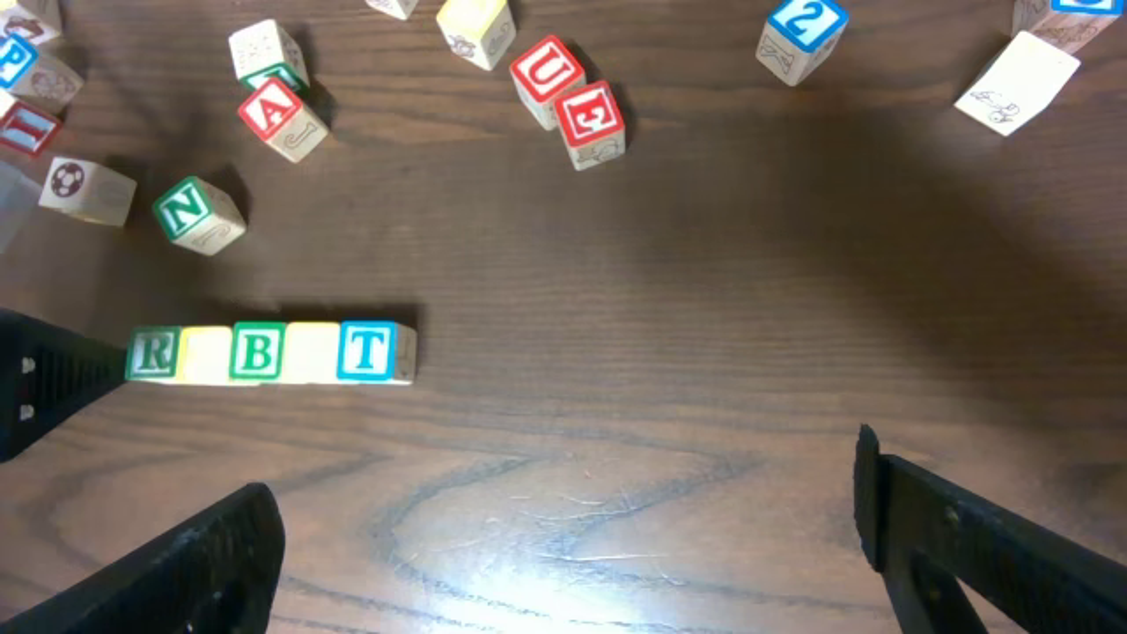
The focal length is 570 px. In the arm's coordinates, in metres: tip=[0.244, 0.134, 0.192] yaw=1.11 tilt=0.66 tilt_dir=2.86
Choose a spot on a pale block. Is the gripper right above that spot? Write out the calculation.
Pale block: at (88, 192)
Spot straight below the gripper: (612, 471)
Error right in the picture ≈ -0.296 m
Error up in the picture ≈ 0.151 m
Picture right, in the arm's axes = (cos(yaw), sin(yaw)) = (cos(1.11), sin(1.11)) = (0.445, 0.896)
Picture up, in the arm's axes = (-sin(yaw), cos(yaw)) = (-0.896, 0.445)
Move = error right * picture right + error up * picture up = -0.296 * (0.445, 0.896) + 0.151 * (-0.896, 0.445) = (-0.267, -0.198) m
New position = tip + move = (0.244, 0.134) + (-0.267, -0.198) = (-0.023, -0.064) m
Length of the move = sqrt((-0.267)^2 + (-0.198)^2) = 0.332 m
Lined up (within 0.02 m)? 0.332 >= 0.02, so no
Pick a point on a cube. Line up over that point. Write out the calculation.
Cube: at (198, 212)
Spot straight below the gripper: (612, 471)
Error right in the picture ≈ -0.222 m
Error up in the picture ≈ 0.135 m
Picture right, in the arm's axes = (cos(yaw), sin(yaw)) = (cos(1.11), sin(1.11)) = (0.445, 0.896)
Picture up, in the arm's axes = (-sin(yaw), cos(yaw)) = (-0.896, 0.445)
Move = error right * picture right + error up * picture up = -0.222 * (0.445, 0.896) + 0.135 * (-0.896, 0.445) = (-0.220, -0.139) m
New position = tip + move = (0.244, 0.134) + (-0.220, -0.139) = (0.024, -0.005) m
Length of the move = sqrt((-0.220)^2 + (-0.139)^2) = 0.260 m
Lined up before the move (within 0.02 m)? 0.260 >= 0.02, so no
